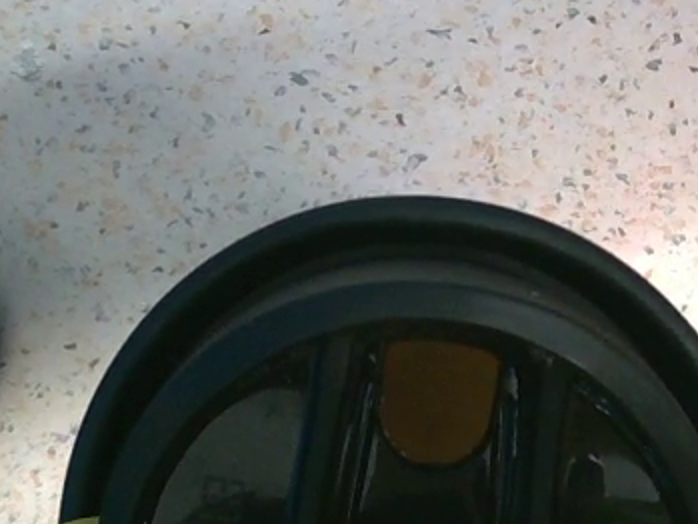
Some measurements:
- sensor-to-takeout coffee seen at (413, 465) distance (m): 0.084
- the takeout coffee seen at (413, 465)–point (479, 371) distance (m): 0.013
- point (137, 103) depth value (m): 0.215
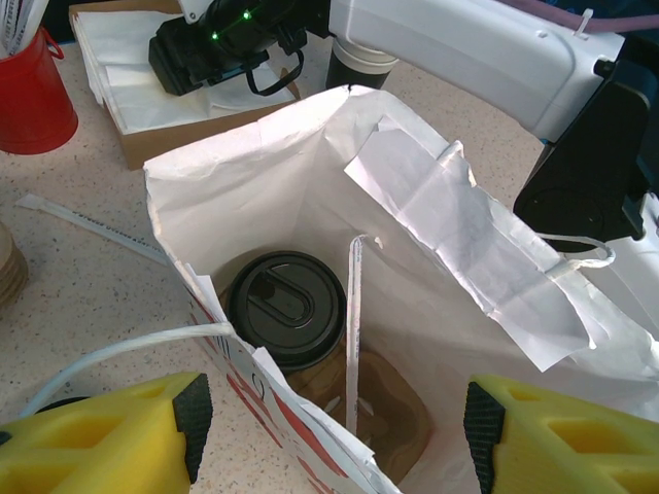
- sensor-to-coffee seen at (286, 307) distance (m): 0.286
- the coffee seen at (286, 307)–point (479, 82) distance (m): 0.200
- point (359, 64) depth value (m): 0.465
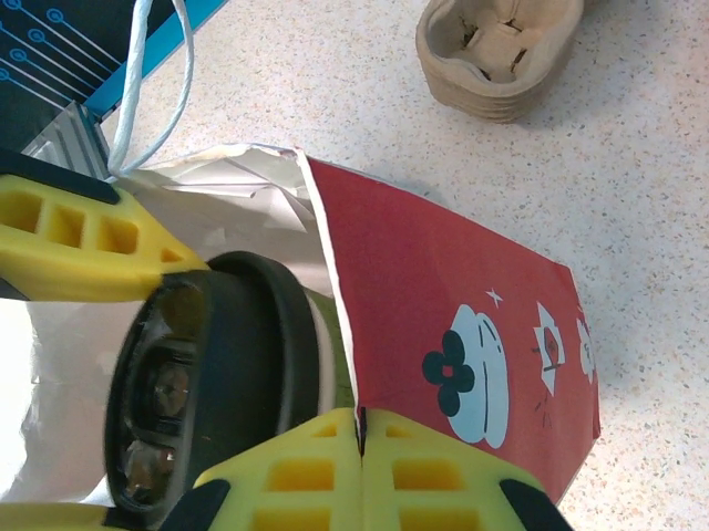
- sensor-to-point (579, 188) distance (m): 0.357
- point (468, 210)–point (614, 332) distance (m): 0.152
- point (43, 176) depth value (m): 0.113
